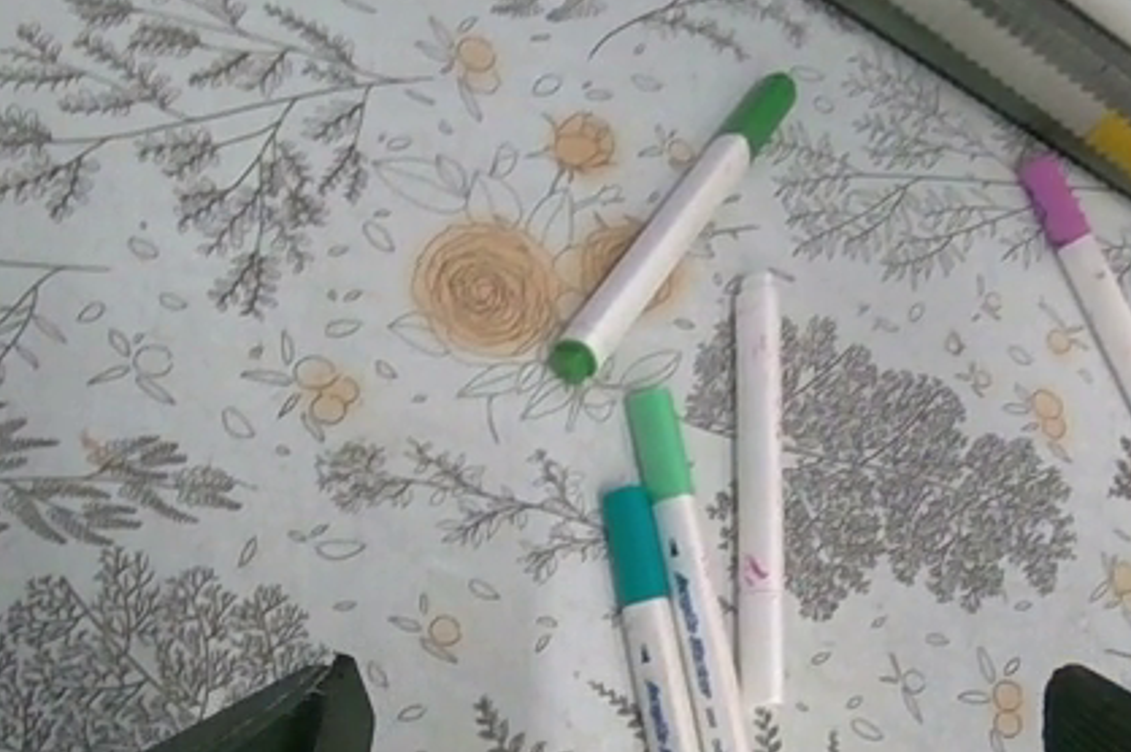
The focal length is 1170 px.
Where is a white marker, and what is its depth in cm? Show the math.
Pixel: (756, 301)
Edge pixels: (757, 274), (761, 707)
Span in pixels = √((761 − 757)² + (707 − 274)²) = 433 px
Real span ≈ 12.3 cm
Distance from the camera = focal length × real span ÷ span in pixels = 1170 × 12.3 ÷ 433 = 33.2 cm
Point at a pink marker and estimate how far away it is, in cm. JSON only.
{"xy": [1072, 242], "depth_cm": 38.3}
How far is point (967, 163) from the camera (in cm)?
38.4
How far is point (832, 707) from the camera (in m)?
0.320
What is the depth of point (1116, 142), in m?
0.391
